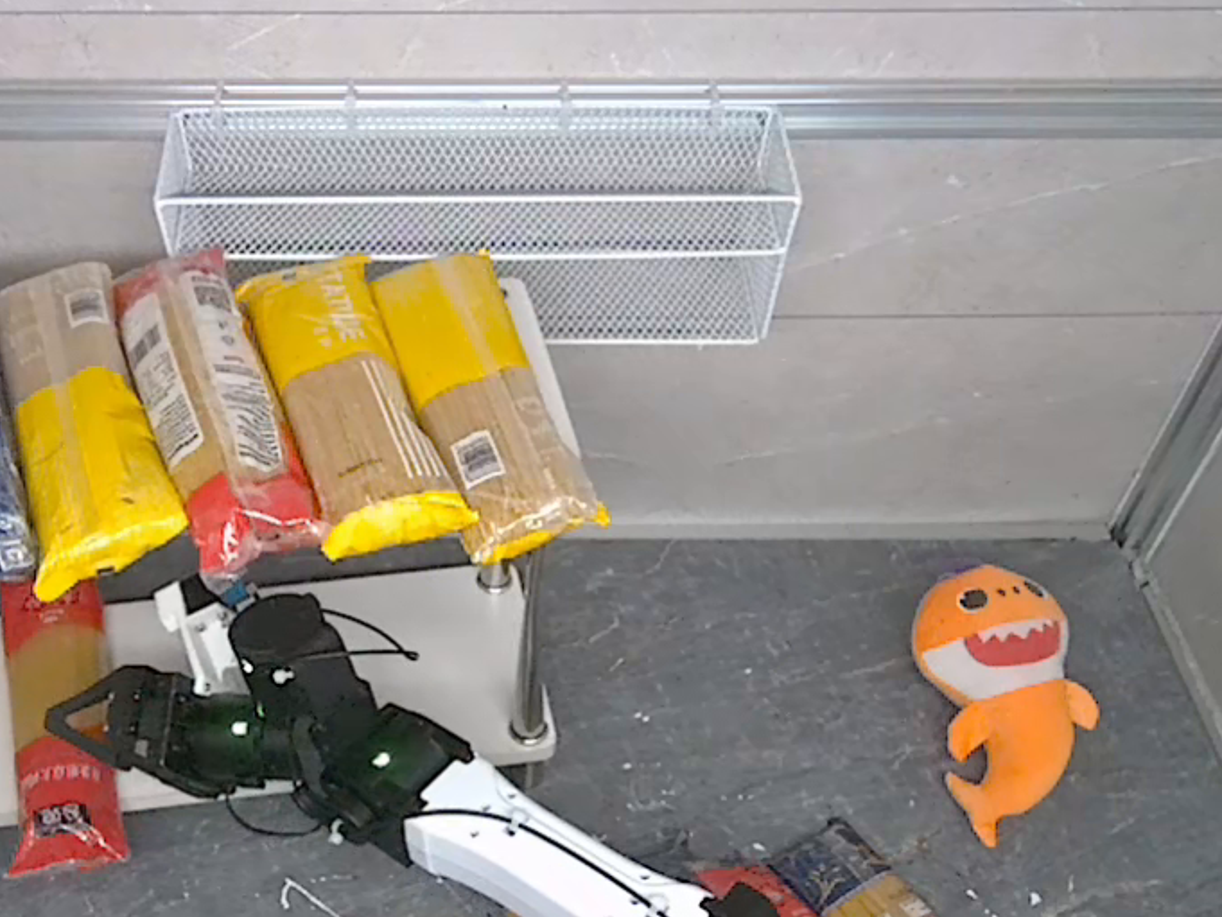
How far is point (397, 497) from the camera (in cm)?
72.1
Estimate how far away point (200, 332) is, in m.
0.81
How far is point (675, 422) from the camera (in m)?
1.18
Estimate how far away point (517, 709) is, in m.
0.98
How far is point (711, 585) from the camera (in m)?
1.20
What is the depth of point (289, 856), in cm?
101.3
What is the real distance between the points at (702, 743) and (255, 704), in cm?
43.6
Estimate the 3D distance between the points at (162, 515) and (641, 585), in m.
0.58
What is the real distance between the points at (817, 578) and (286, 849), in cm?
54.8
